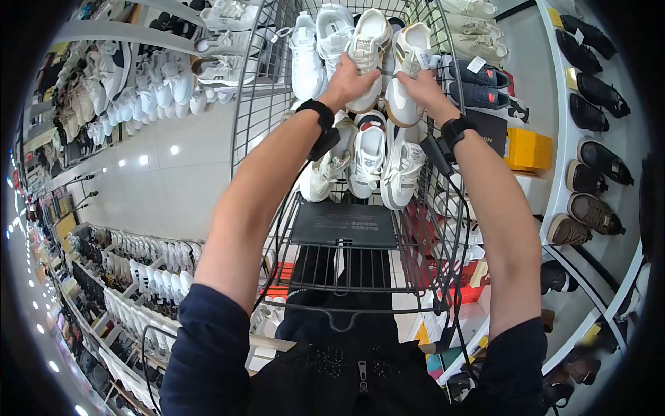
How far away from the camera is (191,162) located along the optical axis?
1.357 m

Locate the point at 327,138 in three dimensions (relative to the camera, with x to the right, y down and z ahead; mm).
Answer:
(-7, -116, 348)

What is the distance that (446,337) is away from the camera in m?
0.361

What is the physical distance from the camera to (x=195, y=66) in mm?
536

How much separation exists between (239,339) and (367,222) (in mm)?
450

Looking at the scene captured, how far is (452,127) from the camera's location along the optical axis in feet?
0.814

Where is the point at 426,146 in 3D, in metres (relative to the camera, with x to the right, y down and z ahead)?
(0.151, -0.097, 0.308)

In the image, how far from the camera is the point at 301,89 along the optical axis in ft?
1.687

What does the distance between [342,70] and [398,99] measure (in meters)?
0.133

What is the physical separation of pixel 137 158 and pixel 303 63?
73.51 inches

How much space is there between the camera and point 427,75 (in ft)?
1.002

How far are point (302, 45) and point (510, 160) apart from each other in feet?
2.850

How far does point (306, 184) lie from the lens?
59.3cm

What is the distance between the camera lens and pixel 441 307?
37.0cm

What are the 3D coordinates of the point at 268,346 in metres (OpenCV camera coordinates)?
(-0.134, 0.294, 0.368)

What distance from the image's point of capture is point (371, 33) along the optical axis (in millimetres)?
336
